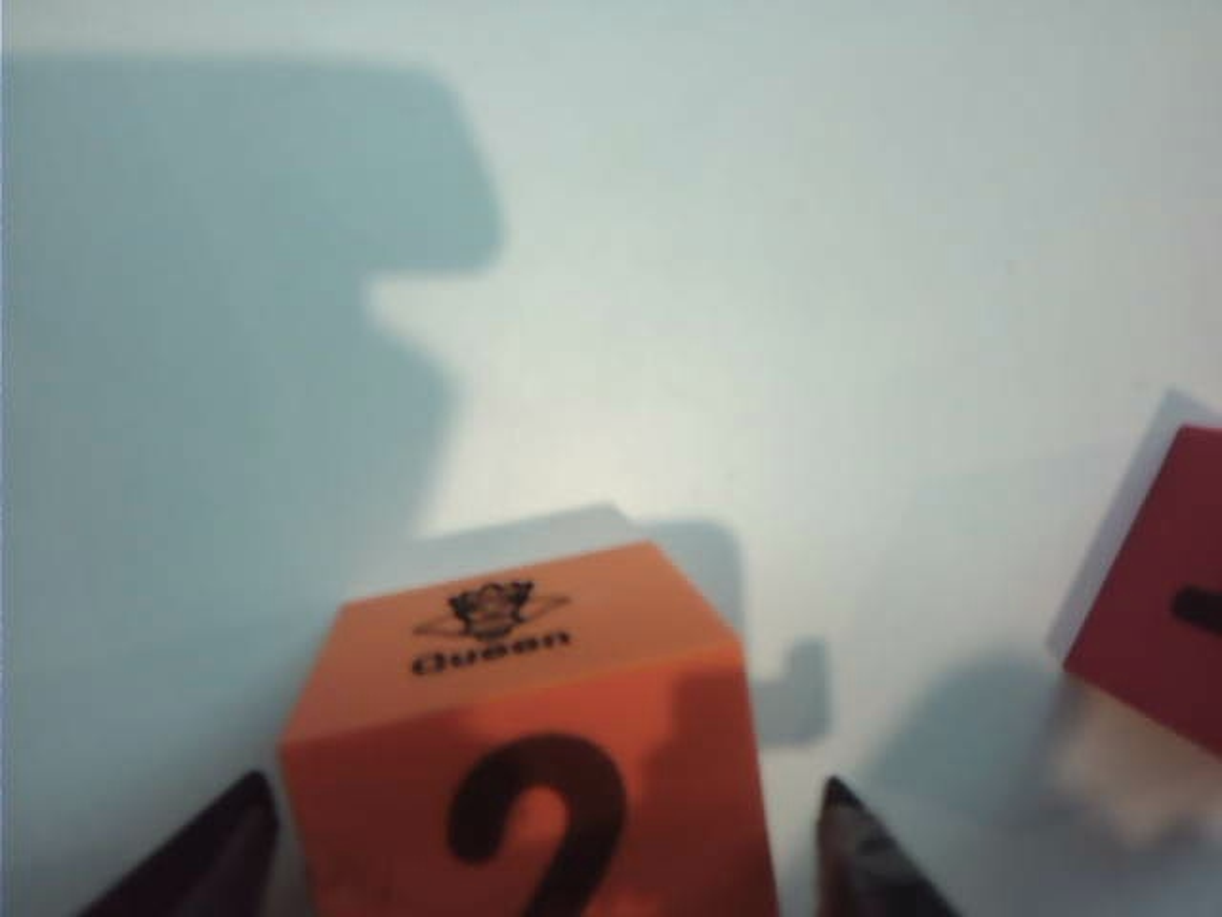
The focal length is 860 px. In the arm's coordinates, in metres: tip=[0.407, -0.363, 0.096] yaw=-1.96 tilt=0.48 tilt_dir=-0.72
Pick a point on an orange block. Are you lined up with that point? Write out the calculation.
Orange block: pixel (524, 740)
Spot straight below the gripper: (542, 807)
Gap right in the picture ≈ -0.002 m
Gap up in the picture ≈ 0.010 m
Picture right, in the arm's axes = (cos(yaw), sin(yaw)) = (cos(-1.96), sin(-1.96)) = (-0.379, -0.925)
Picture up, in the arm's axes = (-sin(yaw), cos(yaw)) = (0.925, -0.379)
Move = gap right × picture right + gap up × picture up = -0.002 × (-0.379, -0.925) + 0.010 × (0.925, -0.379) = (0.010, -0.002) m
Goal = tip + move = (0.407, -0.363) + (0.010, -0.002) = (0.417, -0.365) m
Length of the move = √(0.010² + (-0.002)²) = 0.010 m
Lined up (within 0.02 m)? 0.010 < 0.02, so yes
